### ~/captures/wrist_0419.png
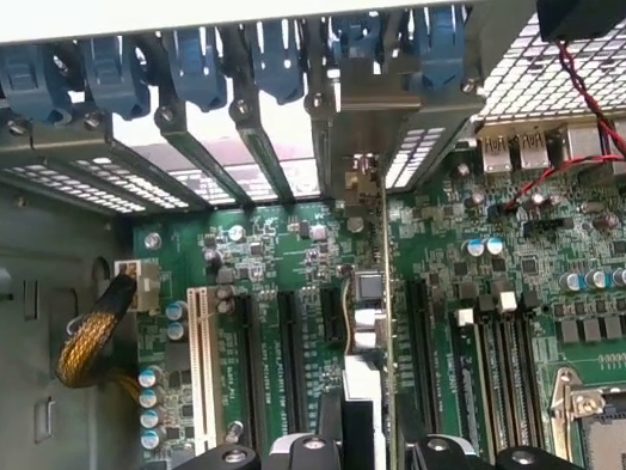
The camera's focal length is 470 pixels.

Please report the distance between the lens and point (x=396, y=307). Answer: approx. 8.8 inches
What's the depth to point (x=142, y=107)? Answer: approx. 4.8 inches
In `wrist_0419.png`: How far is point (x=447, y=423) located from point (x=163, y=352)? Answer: approx. 5.5 inches
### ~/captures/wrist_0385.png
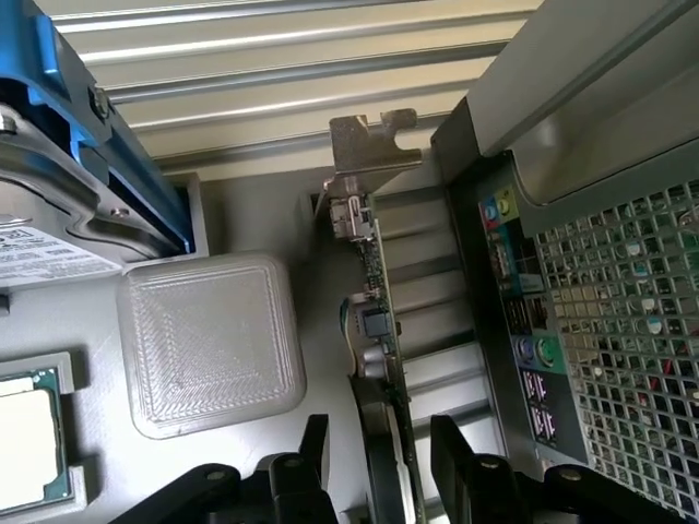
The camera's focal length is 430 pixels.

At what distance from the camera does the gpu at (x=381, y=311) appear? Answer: approx. 5.3 inches
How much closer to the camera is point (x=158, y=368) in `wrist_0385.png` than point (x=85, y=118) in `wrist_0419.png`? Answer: 2.2 inches
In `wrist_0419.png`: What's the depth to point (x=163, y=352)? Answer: approx. 8.9 inches
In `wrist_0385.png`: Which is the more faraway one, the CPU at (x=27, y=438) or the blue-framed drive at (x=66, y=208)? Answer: the CPU
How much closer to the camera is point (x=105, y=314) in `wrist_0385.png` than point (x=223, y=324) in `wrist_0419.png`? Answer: 1.2 inches
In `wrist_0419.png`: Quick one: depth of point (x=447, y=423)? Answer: approx. 8.6 inches
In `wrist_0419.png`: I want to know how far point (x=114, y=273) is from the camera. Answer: approx. 8.9 inches
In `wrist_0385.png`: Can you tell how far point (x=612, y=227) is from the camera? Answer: approx. 5.3 inches
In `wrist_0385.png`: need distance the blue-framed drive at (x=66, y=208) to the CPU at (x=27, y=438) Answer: approx. 5.1 inches
